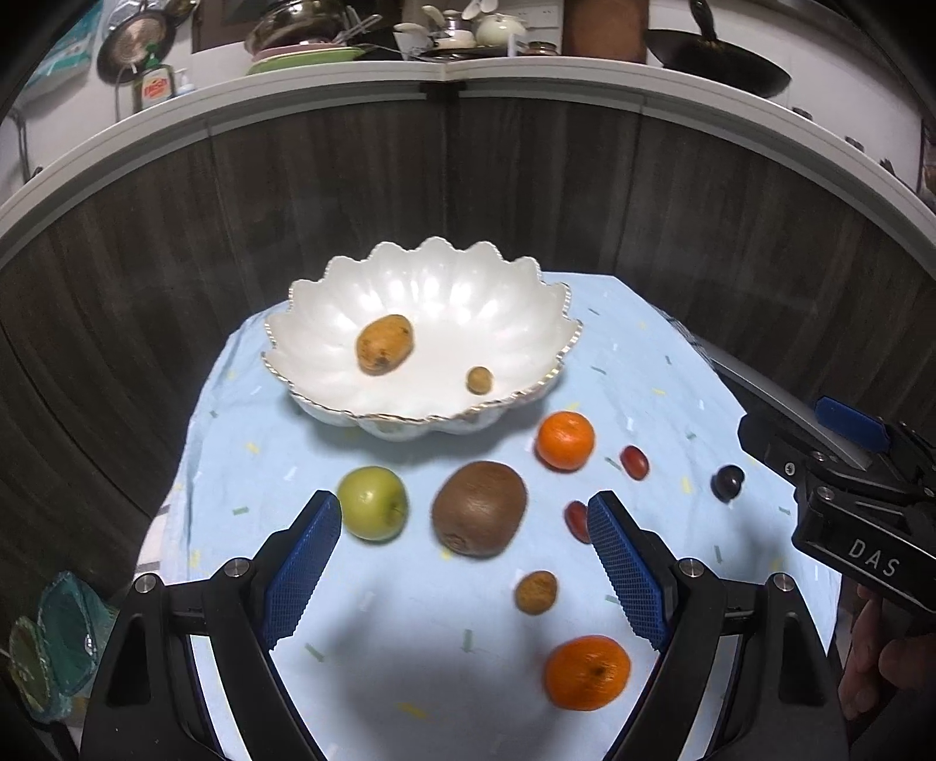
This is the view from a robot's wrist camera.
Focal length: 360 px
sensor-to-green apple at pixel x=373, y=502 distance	0.204 m.
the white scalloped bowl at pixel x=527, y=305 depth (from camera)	0.361 m.
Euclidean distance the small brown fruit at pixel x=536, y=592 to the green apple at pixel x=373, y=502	0.109 m.
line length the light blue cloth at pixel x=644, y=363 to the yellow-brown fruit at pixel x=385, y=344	0.265 m.
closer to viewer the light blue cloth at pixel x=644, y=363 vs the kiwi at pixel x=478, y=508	The kiwi.
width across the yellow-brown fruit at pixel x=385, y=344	0.057 m.
